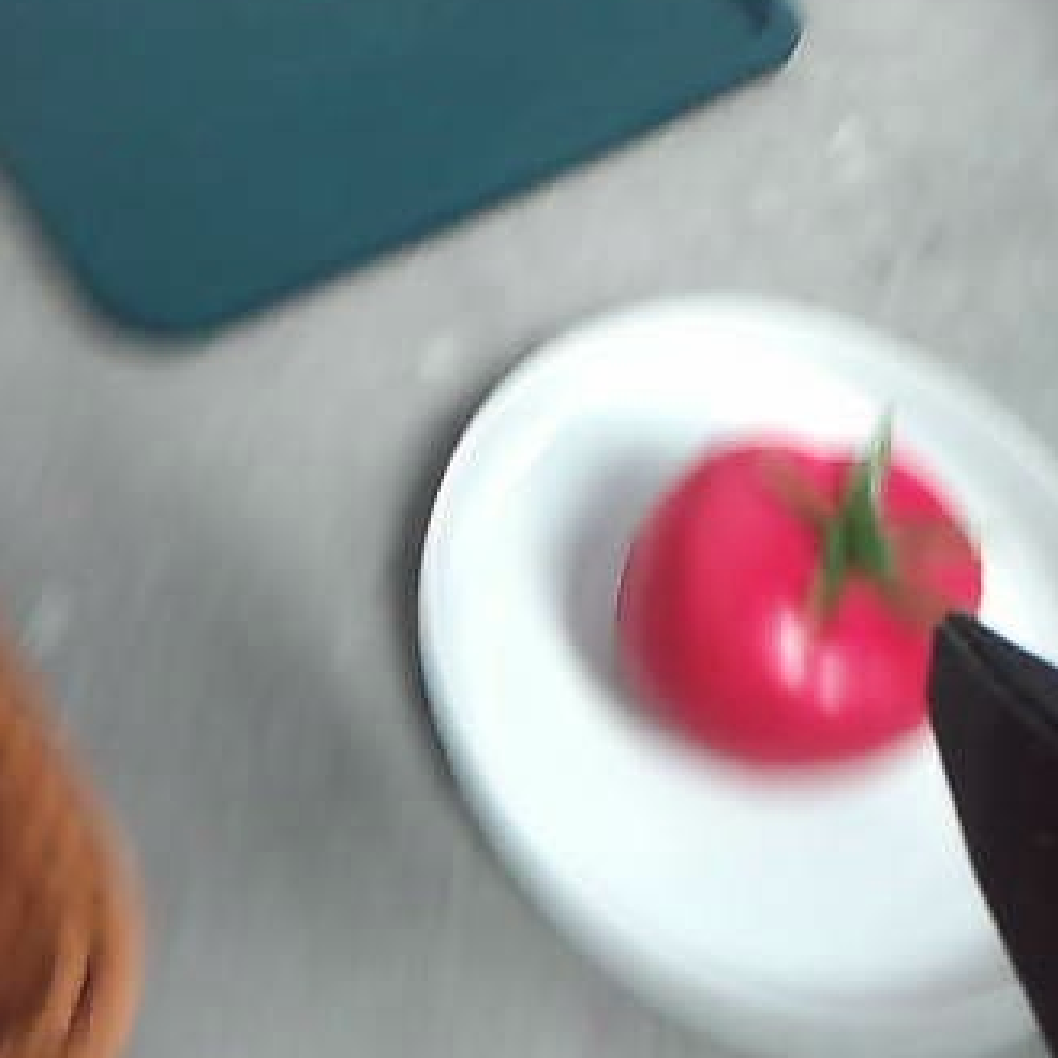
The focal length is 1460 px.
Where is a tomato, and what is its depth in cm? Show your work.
Pixel: (792, 577)
Edge pixels: (620, 621), (977, 578)
Size in pixels = sqrt((977 - 620)^2 + (621 - 578)^2) = 360 px
True size: about 7.7 cm
Depth = focal length * true size / size in pixels = 1460 * 7.7 / 360 = 31.2 cm
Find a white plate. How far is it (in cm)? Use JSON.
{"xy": [792, 908], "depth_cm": 33.0}
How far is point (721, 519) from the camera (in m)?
0.316
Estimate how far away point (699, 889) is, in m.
0.328
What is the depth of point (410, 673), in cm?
34.7
